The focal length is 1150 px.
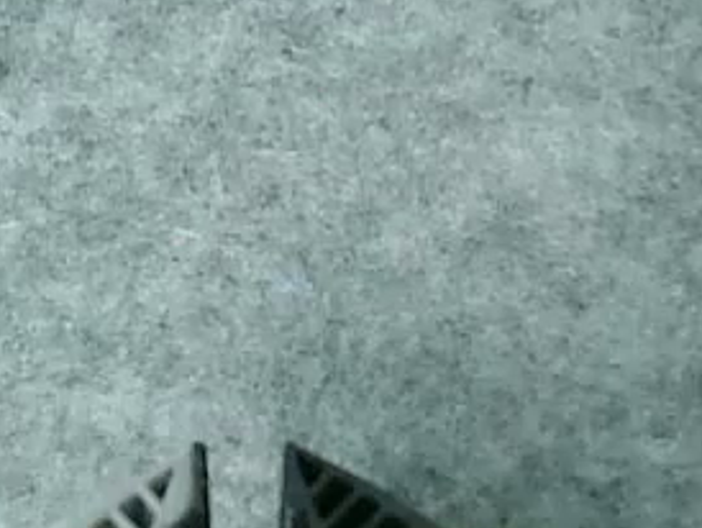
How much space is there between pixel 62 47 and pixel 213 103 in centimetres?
2.8

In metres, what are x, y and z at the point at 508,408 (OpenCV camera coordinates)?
(0.023, 0.021, 0.170)

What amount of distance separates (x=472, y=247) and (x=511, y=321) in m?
0.01

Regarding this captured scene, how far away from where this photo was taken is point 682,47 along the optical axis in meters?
0.18

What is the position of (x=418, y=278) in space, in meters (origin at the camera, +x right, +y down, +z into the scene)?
(0.010, 0.002, 0.177)

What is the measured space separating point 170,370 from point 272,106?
0.150 feet

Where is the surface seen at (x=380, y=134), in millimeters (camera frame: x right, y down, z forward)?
(5, -21, 185)

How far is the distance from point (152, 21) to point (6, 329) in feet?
0.18

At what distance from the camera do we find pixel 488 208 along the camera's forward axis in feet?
0.59

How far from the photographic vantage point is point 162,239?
182mm

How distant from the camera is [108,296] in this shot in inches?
7.08

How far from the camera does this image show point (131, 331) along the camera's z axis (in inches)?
7.00

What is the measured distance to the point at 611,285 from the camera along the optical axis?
0.572 ft

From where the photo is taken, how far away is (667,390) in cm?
16.9

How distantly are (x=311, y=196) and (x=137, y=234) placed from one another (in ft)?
0.09

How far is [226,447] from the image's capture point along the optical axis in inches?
6.75

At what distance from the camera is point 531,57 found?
18.6 centimetres
